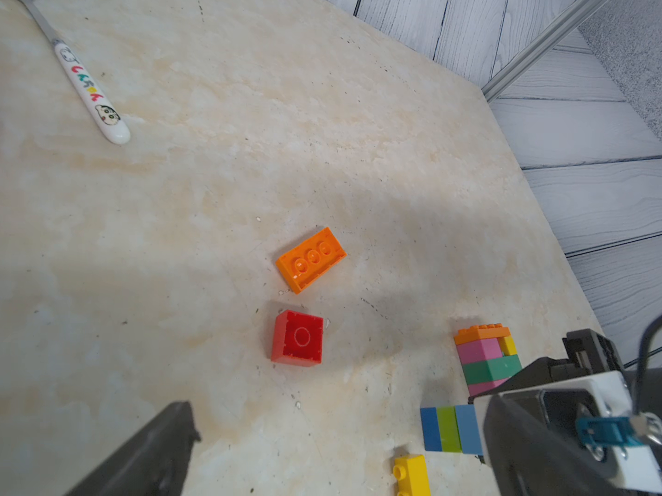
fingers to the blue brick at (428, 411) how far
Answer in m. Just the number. 0.217
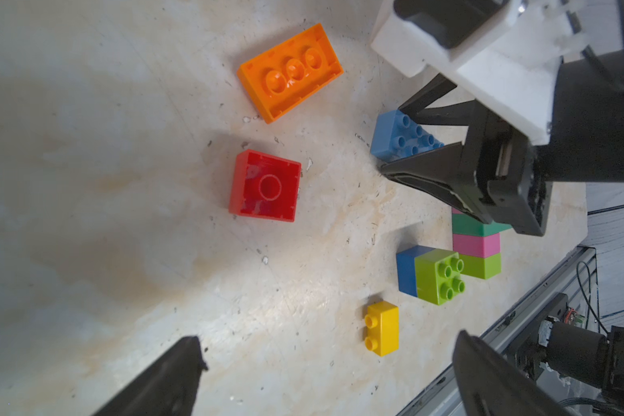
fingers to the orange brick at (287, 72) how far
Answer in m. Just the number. 0.131
